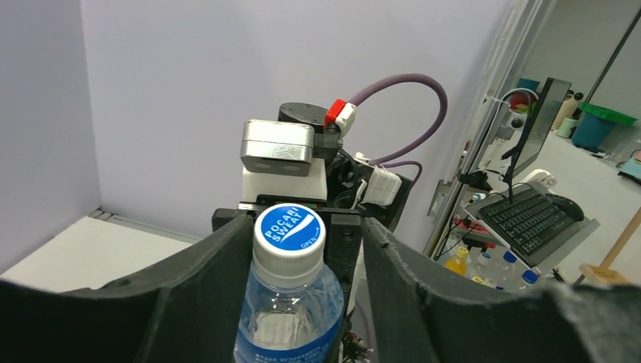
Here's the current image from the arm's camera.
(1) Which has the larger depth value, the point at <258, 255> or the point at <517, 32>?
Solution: point at <517, 32>
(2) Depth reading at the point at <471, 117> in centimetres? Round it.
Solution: 83
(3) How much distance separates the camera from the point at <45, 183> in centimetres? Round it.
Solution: 83
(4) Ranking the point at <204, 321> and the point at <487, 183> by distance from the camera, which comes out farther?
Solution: point at <487, 183>
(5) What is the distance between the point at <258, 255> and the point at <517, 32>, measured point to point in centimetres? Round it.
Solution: 82
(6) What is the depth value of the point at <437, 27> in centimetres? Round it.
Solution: 77
